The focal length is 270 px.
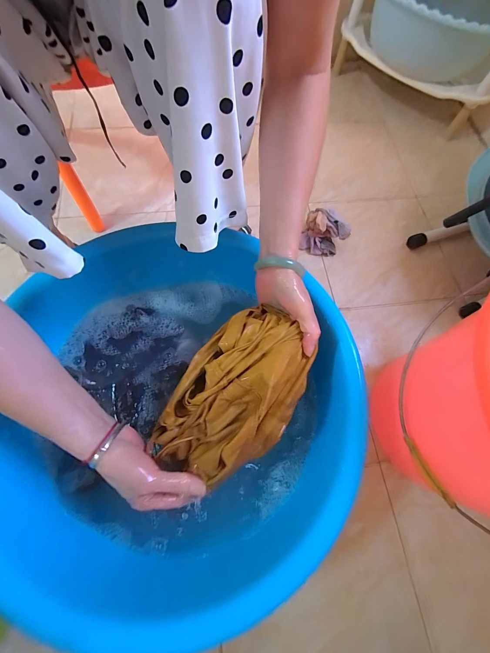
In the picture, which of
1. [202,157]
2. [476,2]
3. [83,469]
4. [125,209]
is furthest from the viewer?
[476,2]

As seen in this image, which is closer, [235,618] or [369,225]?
[235,618]

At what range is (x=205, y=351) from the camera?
1.132 ft

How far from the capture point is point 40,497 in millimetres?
340

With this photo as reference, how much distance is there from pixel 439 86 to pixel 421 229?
40.5 cm

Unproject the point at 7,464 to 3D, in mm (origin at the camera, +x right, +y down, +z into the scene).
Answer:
(-293, 171, 328)

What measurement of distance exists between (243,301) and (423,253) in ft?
1.59

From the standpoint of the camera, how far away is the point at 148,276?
1.532ft

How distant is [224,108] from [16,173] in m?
0.22

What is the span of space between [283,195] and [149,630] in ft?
1.64

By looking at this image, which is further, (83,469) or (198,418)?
(83,469)

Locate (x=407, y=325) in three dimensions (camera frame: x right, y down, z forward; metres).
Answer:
(0.336, -0.001, 0.549)

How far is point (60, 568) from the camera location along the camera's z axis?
0.31m

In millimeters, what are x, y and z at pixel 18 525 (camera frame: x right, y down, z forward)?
(-261, 230, 306)

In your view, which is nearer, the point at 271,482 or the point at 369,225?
the point at 271,482

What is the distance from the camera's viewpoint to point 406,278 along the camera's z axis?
61.8 centimetres

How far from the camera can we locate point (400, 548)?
42.6 cm

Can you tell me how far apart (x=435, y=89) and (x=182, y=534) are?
3.790 ft

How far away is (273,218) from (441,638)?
2.110 ft

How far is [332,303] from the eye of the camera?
1.260ft

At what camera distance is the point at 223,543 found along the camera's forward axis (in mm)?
342

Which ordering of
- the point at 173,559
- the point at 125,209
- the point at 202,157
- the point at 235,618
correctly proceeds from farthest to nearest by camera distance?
the point at 125,209
the point at 173,559
the point at 235,618
the point at 202,157

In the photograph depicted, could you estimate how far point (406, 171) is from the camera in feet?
2.40
